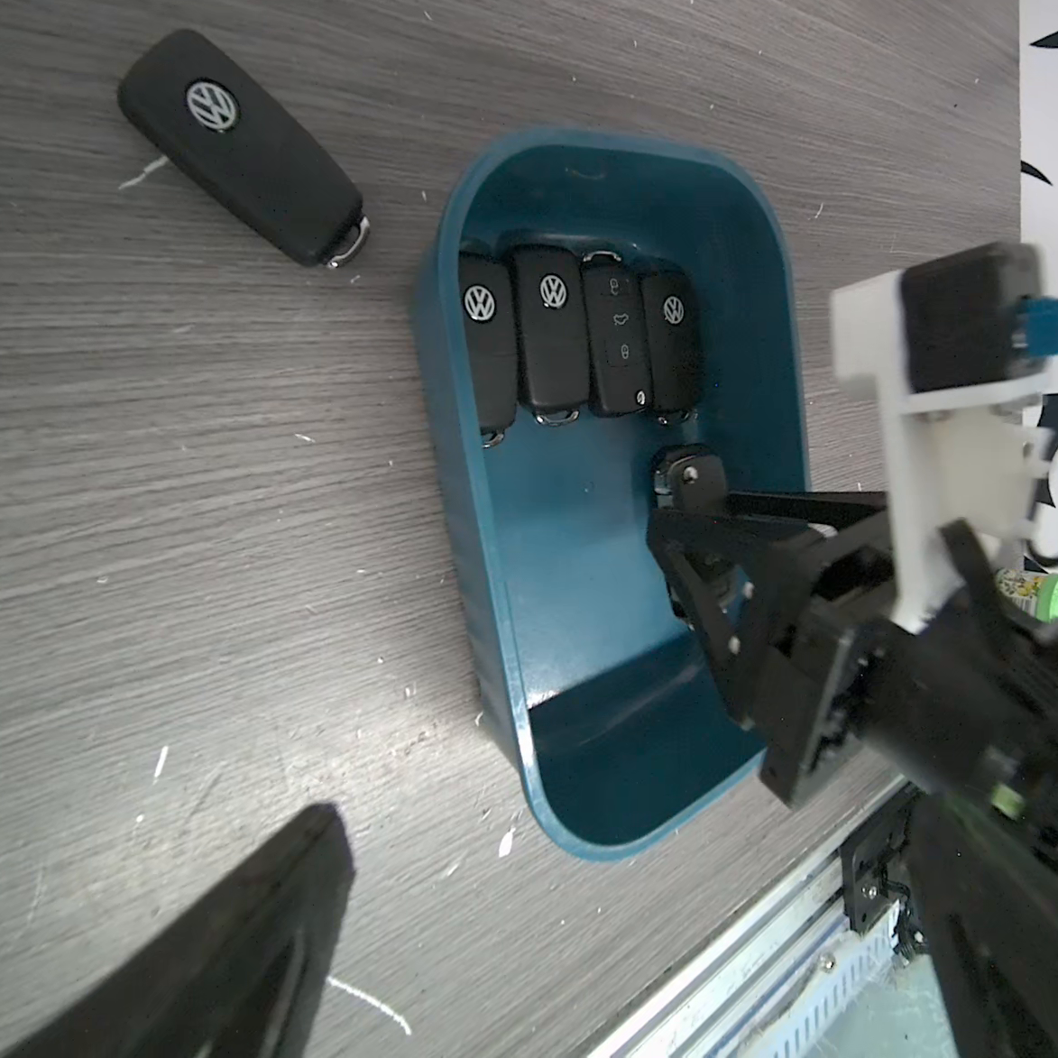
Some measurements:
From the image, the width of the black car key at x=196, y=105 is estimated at 35 mm.
